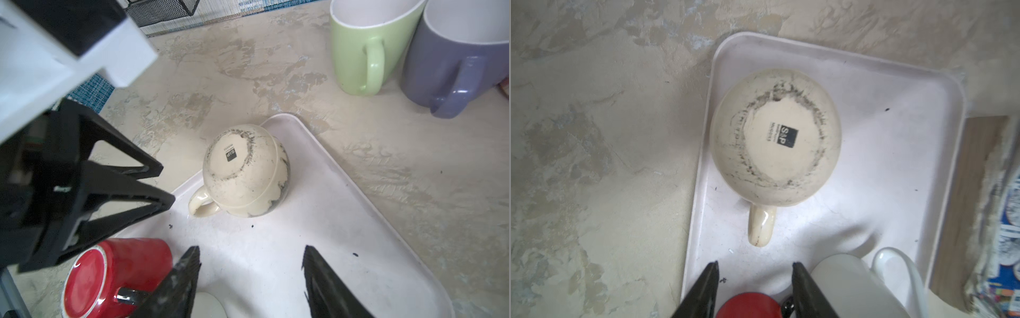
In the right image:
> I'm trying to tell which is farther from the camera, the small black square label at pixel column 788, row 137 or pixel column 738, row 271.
Of the two, the small black square label at pixel column 788, row 137 and pixel column 738, row 271, the farther is pixel column 738, row 271.
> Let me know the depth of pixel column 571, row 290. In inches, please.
From the lens, pixel column 571, row 290 is about 8.0 inches away.
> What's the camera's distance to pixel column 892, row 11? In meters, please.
The distance between the lens and pixel column 892, row 11 is 0.193 meters.
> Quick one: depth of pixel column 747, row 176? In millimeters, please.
The distance between the lens and pixel column 747, row 176 is 112 millimeters.
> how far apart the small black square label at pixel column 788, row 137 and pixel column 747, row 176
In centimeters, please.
In the real scene, the small black square label at pixel column 788, row 137 and pixel column 747, row 176 are separated by 3.4 centimeters, point to point.
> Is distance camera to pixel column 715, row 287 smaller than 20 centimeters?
Yes
